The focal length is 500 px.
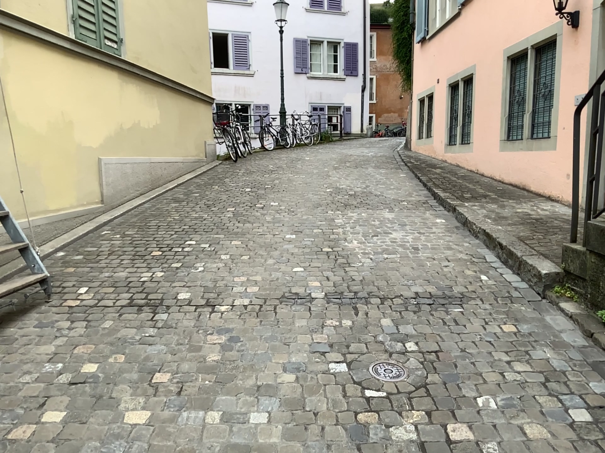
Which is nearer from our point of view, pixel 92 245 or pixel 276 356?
pixel 276 356

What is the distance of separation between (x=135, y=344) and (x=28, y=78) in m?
2.79

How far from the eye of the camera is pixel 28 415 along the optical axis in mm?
2133

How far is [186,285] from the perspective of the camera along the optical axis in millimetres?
3572

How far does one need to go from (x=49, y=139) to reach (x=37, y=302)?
1838 millimetres

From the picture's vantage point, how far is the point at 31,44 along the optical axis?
14.1 ft

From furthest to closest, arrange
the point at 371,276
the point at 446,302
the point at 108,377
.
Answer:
the point at 371,276 → the point at 446,302 → the point at 108,377

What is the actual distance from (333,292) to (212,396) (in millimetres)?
1372

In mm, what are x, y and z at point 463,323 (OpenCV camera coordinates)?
(988, 576, 2994)

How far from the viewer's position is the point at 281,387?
7.76 ft

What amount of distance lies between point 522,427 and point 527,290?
1573mm

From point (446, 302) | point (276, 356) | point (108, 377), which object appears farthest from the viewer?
point (446, 302)

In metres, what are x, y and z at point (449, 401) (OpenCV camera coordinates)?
(0.68, 0.79, 2.26)

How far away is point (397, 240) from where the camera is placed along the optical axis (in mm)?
4691

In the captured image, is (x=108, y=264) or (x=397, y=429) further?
(x=108, y=264)

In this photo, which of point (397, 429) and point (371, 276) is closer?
point (397, 429)

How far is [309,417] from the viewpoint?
215 cm

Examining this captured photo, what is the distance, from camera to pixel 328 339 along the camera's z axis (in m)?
2.81

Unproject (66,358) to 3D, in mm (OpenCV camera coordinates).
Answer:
(-1199, 685, 2604)

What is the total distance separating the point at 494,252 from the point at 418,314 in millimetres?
1466

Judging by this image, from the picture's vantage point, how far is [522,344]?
108 inches

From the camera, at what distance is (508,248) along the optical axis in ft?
13.2

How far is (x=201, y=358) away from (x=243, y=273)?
1250 millimetres
